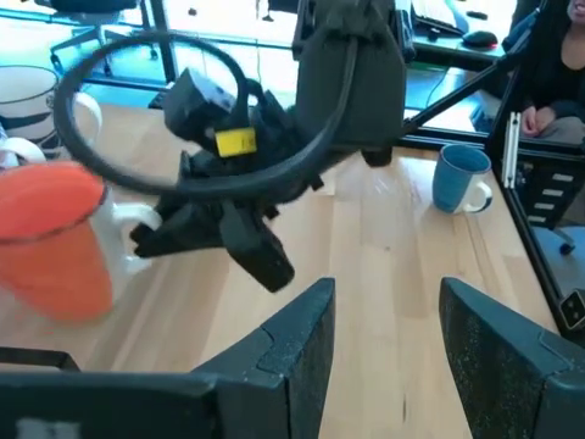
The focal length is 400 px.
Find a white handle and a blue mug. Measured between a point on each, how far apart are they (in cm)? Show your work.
White handle: at (17, 145), depth: about 32.2 cm
Blue mug: at (461, 189), depth: about 65.4 cm
Offset across the image: about 45.9 cm
Depth offset = 65.4 - 32.2 = 33.2 cm
Total distance = sqrt(offset across the image^2 + depth offset^2) = sqrt(45.9^2 + 33.2^2) = 56.6 cm
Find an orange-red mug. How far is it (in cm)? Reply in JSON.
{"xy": [42, 218], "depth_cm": 27.2}
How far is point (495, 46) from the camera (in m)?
1.21
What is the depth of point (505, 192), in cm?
77.9
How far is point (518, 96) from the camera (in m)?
0.77
